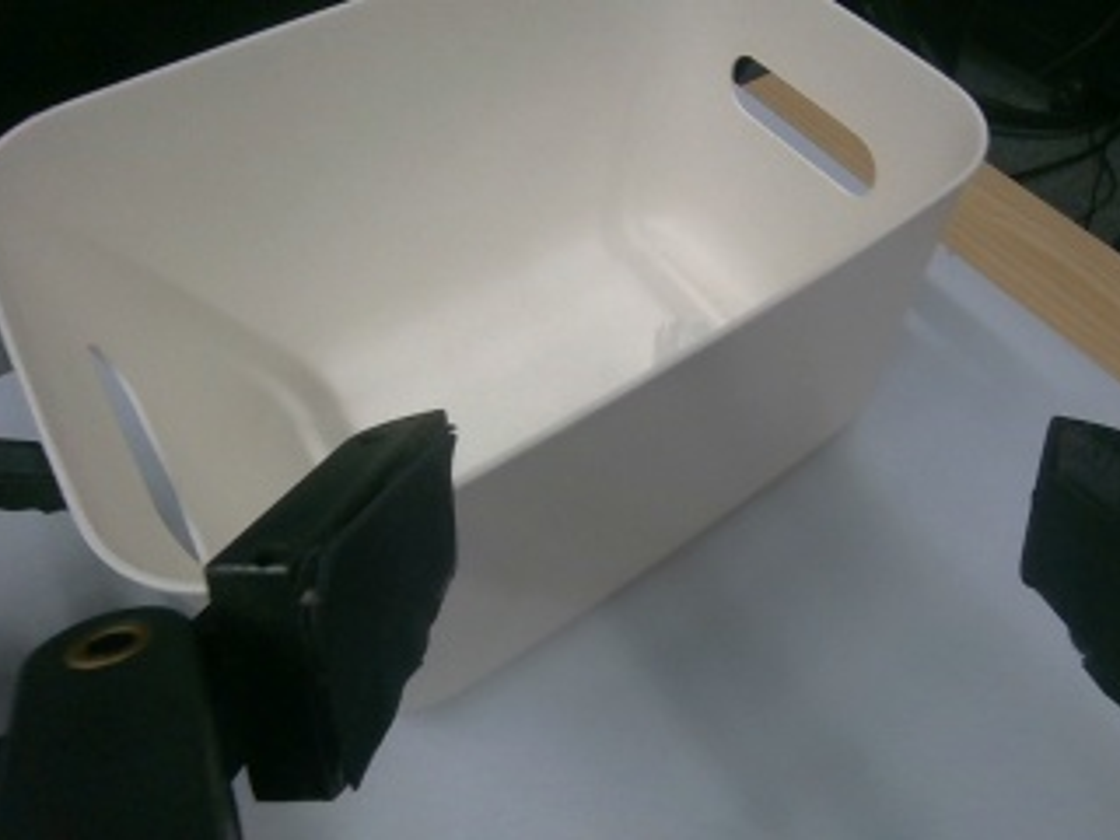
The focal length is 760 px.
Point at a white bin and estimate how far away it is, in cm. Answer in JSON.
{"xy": [456, 204], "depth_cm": 33.6}
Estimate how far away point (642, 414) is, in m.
0.186
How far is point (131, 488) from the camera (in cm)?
18.2
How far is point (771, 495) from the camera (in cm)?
32.1
